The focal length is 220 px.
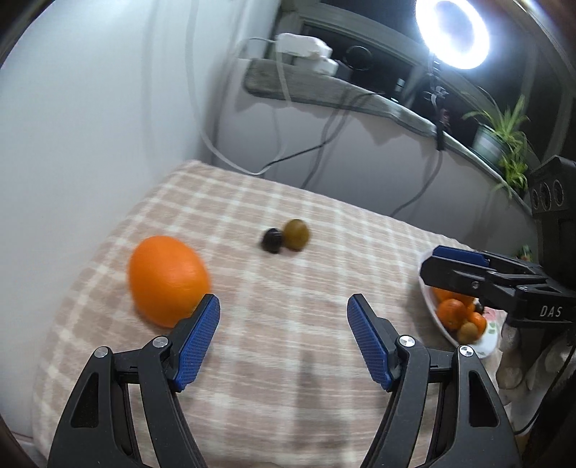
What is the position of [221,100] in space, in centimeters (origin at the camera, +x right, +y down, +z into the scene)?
(-13.8, -30.7, 40.6)

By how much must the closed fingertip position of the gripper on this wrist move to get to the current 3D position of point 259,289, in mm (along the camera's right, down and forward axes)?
(-23, 13, 76)

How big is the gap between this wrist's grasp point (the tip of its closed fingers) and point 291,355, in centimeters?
6.9

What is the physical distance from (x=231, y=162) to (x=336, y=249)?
0.36 meters

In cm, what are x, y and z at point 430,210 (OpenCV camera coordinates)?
(41.9, -8.3, 52.8)

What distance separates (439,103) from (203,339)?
633mm

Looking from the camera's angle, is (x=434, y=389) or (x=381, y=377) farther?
(x=434, y=389)

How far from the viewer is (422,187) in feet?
1.60

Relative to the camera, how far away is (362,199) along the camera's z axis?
540 millimetres

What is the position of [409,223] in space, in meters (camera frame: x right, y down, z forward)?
(0.366, -0.046, 0.567)

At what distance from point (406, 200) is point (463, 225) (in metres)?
0.26

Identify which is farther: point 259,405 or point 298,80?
point 298,80

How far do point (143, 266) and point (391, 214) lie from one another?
586 mm

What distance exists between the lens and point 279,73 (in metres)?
0.35

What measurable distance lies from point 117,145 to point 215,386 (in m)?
0.25

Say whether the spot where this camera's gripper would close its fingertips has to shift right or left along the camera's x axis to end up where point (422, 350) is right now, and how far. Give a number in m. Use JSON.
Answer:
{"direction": "right", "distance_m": 0.054}

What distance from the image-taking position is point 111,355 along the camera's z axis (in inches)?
2.34

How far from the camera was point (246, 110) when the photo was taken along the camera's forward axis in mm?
423

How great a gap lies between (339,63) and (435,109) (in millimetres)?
249

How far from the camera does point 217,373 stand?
139mm

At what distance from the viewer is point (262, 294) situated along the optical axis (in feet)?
0.67

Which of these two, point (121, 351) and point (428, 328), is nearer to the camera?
point (121, 351)

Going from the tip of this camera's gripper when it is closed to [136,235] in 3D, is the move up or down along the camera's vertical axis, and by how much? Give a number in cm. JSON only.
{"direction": "up", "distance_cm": 3.8}

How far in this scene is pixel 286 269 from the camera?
235 millimetres

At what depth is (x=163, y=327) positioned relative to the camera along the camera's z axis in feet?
0.50

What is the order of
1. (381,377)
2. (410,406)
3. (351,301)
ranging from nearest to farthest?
(410,406)
(381,377)
(351,301)

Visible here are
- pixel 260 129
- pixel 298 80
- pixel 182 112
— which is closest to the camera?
pixel 182 112
